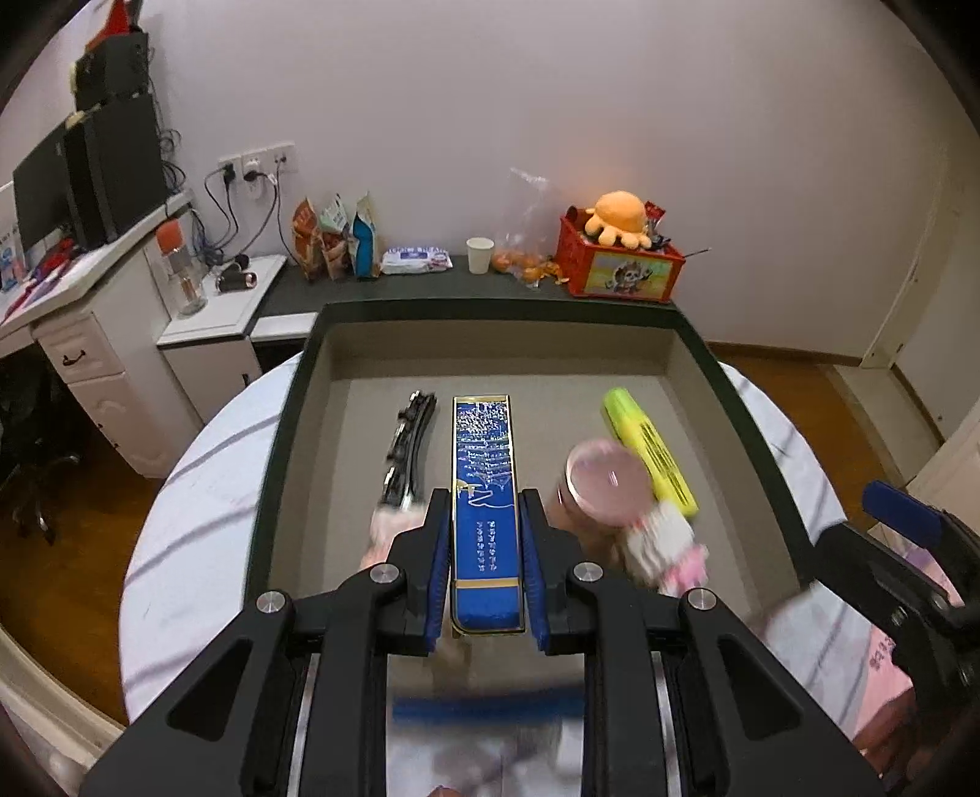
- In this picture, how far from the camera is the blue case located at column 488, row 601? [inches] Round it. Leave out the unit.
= 4
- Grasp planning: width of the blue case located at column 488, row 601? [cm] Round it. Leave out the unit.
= 2
